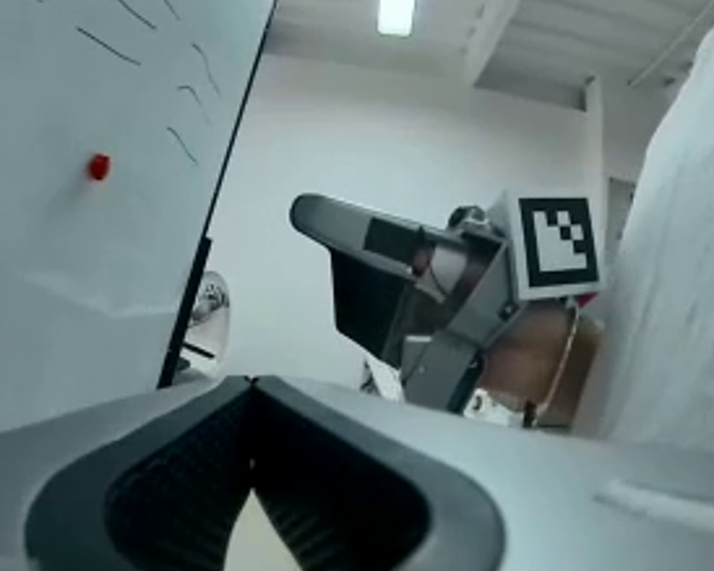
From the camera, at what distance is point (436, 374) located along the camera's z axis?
0.838 feet

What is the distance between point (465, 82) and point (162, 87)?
9.849ft

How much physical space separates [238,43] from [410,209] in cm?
224.7

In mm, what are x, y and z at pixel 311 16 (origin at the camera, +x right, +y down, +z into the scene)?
(-248, -2028, 2551)

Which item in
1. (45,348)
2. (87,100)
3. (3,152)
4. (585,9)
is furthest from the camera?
(585,9)

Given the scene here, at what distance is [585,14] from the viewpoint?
83.59 inches

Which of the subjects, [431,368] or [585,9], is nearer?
[431,368]

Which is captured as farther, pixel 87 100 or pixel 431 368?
pixel 87 100

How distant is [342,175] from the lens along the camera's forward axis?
9.063ft

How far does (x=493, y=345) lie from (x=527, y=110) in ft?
10.796

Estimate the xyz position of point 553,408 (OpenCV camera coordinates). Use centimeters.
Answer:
(12.6, 8.1, 26.1)

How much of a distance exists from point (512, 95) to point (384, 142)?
1158 mm

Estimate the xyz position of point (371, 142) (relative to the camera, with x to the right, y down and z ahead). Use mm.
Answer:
(138, -1032, 2809)

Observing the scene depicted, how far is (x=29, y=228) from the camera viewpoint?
0.932ft

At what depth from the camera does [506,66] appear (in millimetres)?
2842

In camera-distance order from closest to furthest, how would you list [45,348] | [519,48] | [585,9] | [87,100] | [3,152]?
[3,152], [87,100], [45,348], [585,9], [519,48]

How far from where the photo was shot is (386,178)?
2.797 metres

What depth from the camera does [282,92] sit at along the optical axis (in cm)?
276.6

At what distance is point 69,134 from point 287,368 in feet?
7.944

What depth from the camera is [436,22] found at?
243.4cm

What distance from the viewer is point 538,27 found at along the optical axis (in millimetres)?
2334

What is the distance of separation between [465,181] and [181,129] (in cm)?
261.4
